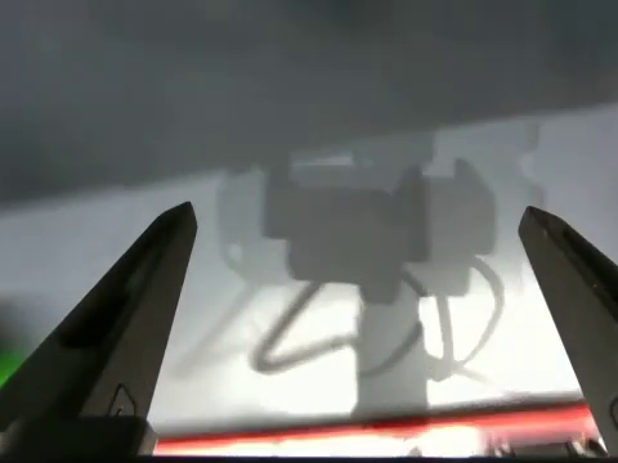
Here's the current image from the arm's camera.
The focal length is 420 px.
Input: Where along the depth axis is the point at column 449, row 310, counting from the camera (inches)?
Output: Roughly 8.2 in
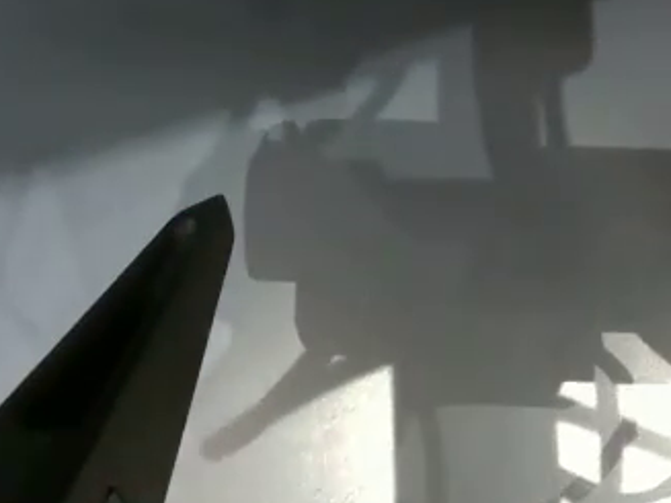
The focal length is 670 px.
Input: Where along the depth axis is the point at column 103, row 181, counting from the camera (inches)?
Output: Roughly 7.3 in
